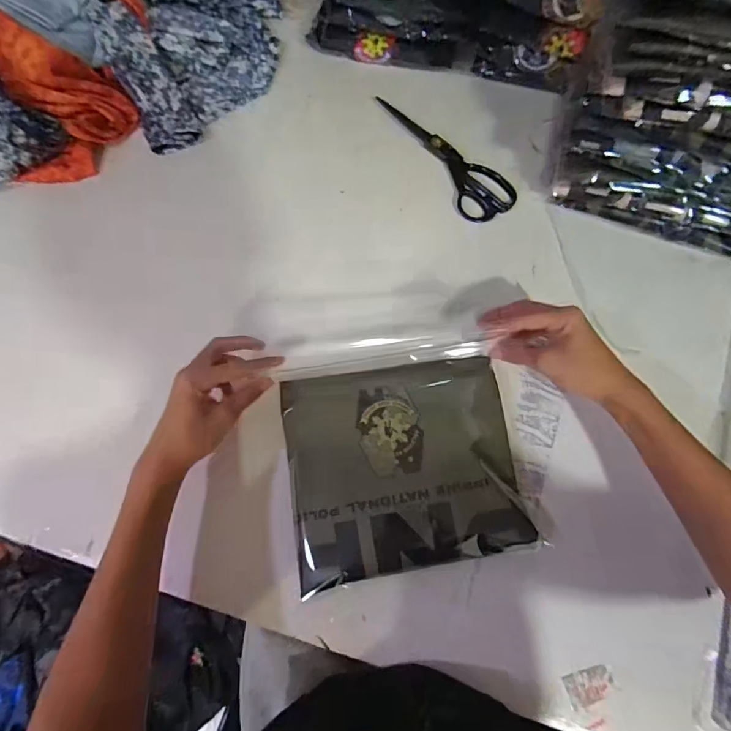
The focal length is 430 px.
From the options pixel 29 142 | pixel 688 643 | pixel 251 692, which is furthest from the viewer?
pixel 29 142

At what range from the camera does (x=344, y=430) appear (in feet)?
1.440

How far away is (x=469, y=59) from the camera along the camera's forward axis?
607mm

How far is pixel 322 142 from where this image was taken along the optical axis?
1.925 ft

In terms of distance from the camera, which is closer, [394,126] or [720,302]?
[720,302]

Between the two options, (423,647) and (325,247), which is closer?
(423,647)

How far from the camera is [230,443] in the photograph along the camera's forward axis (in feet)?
1.508

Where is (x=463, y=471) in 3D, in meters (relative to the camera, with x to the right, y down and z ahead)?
(0.094, 0.102, 0.417)

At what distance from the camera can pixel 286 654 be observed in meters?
0.455

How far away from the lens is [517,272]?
529 millimetres

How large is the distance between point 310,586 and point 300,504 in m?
0.073

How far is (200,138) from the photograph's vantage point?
59.0 centimetres

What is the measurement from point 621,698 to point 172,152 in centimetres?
77.9

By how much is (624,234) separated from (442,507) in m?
0.405

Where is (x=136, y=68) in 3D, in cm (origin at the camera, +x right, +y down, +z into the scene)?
(-31.0, -40.1, 58.4)

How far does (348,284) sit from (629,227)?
0.353 metres

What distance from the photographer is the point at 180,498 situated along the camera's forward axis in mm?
444

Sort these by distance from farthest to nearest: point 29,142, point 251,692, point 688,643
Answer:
1. point 29,142
2. point 251,692
3. point 688,643

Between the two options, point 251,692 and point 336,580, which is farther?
point 251,692

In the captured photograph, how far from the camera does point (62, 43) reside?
0.552 metres

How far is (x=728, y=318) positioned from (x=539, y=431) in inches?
10.37

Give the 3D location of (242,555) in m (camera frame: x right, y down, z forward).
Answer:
(-0.122, 0.188, 0.429)

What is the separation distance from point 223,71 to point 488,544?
0.701 m
